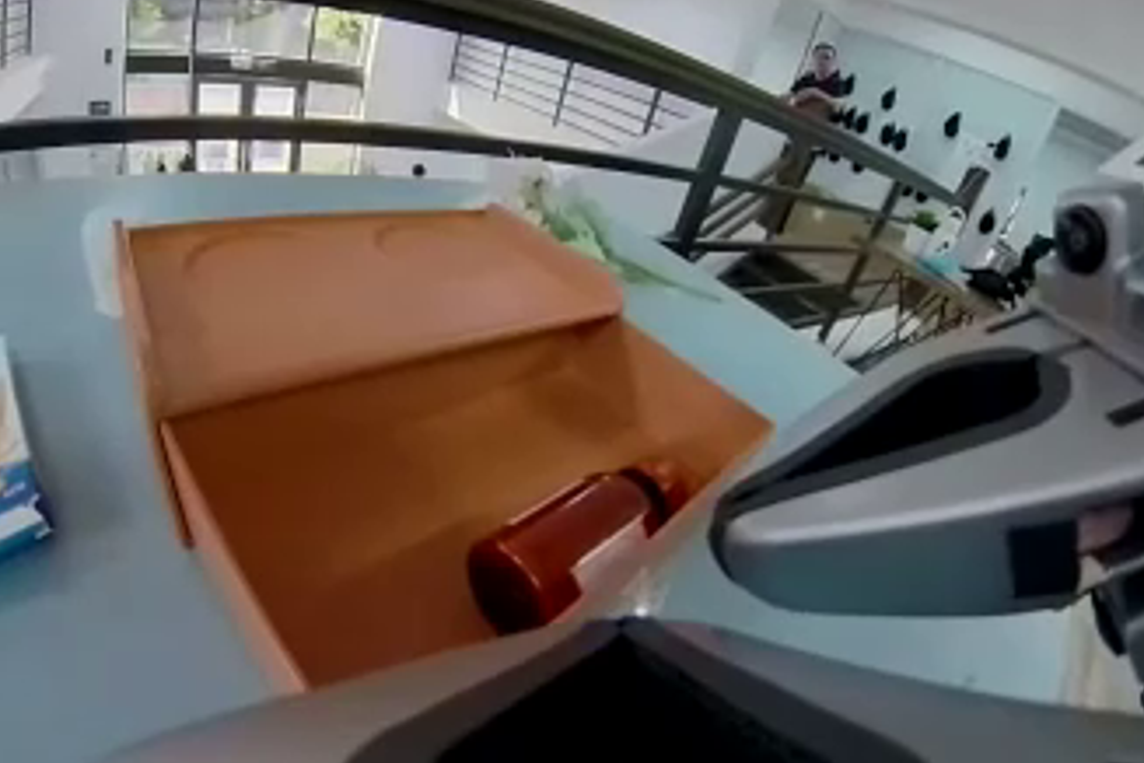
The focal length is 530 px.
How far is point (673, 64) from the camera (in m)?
0.90
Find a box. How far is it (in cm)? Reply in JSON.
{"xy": [400, 442], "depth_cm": 24.2}
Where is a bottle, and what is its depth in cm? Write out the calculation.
Location: (568, 547)
Opposite edges: (548, 500), (603, 585)
Apparent size = √((603 − 548)² + (585 − 500)²) = 101 px
True size ≈ 3.6 cm
Distance = focal length × true size / apparent size = 530 × 3.6 / 101 = 18.9 cm
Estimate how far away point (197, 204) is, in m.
0.40
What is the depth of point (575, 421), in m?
0.31
